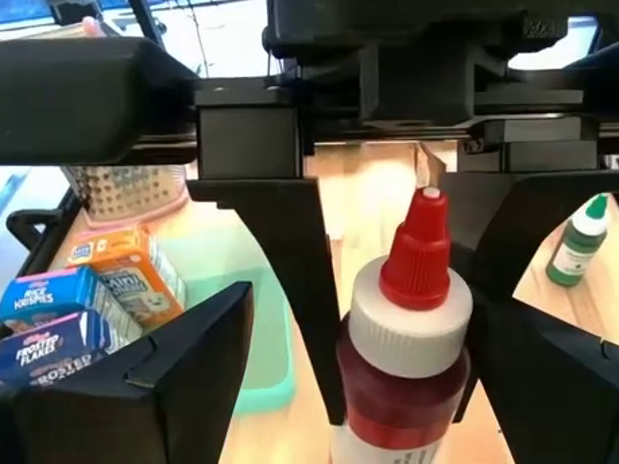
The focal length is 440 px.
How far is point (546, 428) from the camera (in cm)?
7.4
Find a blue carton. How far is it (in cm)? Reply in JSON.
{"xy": [45, 354], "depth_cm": 33.4}
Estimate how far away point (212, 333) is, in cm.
7.8
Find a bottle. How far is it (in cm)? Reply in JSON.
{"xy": [584, 235], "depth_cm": 39.7}
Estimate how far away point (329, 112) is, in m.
0.106
